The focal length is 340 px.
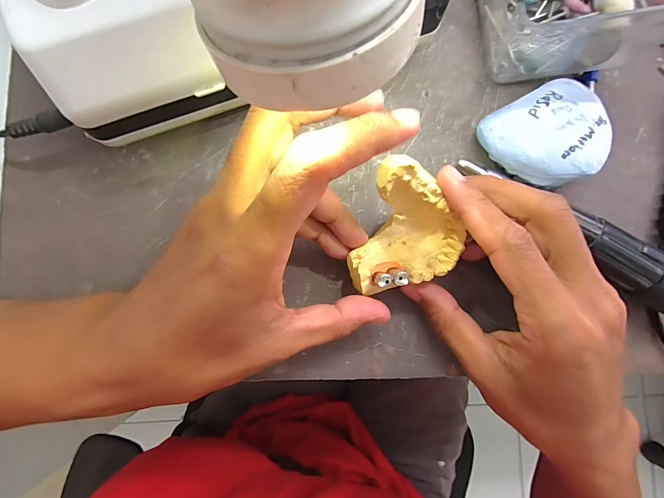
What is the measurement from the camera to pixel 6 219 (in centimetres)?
18.7

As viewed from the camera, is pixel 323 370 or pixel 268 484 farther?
pixel 268 484

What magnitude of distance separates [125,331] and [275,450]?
12.28 inches

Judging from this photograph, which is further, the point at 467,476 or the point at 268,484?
the point at 467,476

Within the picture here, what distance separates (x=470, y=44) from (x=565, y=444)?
9.18 inches

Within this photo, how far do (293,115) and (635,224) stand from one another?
230 millimetres

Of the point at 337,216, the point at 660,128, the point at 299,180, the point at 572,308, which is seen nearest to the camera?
the point at 299,180

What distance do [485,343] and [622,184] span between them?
0.150 meters

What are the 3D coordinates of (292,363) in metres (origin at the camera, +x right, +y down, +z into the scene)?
(-0.022, 0.066, 0.194)

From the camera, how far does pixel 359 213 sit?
0.674 ft

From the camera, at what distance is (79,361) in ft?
0.462

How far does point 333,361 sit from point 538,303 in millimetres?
111

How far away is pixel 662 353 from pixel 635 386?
1150mm

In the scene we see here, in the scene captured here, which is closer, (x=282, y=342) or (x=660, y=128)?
(x=282, y=342)

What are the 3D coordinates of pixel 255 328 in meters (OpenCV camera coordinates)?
(-0.031, 0.032, 0.139)

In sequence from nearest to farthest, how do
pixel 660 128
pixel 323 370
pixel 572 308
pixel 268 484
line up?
pixel 572 308, pixel 323 370, pixel 660 128, pixel 268 484

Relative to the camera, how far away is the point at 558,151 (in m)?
0.186

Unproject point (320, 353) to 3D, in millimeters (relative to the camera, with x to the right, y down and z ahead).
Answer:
(-7, 61, 197)

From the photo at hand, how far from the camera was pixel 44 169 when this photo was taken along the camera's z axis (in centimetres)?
19.2

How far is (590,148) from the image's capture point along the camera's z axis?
18.5 cm

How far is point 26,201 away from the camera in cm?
18.9

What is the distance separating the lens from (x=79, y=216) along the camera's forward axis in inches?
7.52

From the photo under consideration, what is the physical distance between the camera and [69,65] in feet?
0.452
